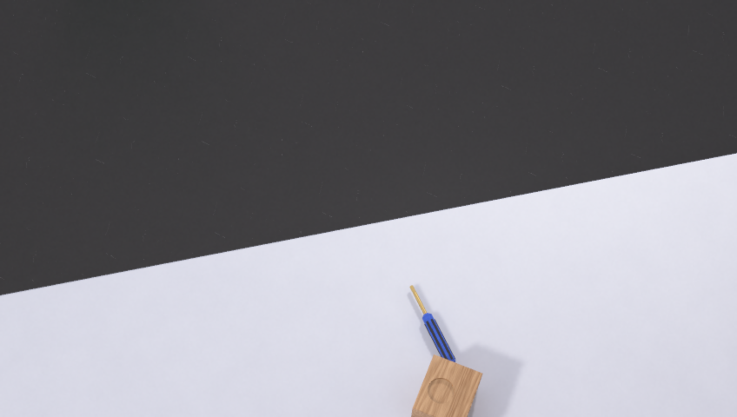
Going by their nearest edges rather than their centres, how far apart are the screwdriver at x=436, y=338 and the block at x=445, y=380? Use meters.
0.010
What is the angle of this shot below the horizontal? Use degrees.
64
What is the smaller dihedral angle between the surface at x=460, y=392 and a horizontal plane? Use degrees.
0
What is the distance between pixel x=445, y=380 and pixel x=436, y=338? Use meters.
0.076
